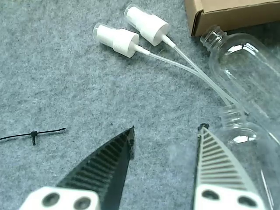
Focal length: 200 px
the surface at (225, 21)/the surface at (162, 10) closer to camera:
the surface at (225, 21)
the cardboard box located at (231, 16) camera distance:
15cm
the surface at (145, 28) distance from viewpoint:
18cm
